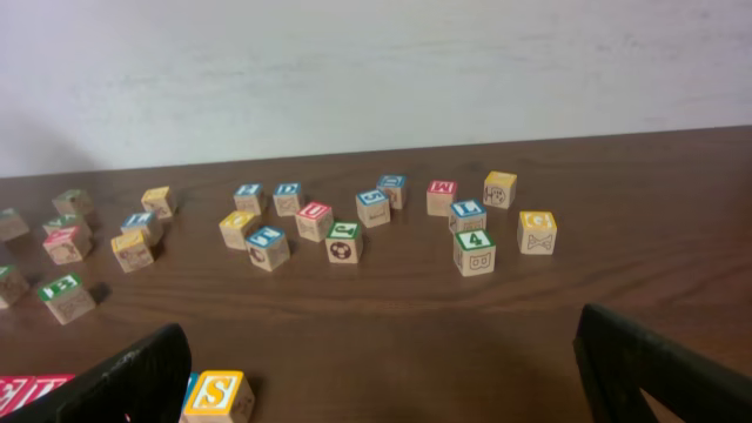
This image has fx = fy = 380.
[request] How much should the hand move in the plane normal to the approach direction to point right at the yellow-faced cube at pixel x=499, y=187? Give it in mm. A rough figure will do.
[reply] 143 mm to the right, 85 mm down
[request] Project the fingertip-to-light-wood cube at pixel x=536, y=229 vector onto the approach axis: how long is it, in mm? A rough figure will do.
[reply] 246 mm
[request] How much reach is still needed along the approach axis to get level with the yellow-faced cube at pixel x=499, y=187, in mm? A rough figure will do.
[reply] 334 mm
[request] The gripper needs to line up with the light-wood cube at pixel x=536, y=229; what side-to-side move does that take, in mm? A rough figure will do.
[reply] 152 mm to the right
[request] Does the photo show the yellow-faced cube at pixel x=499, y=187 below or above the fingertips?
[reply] above
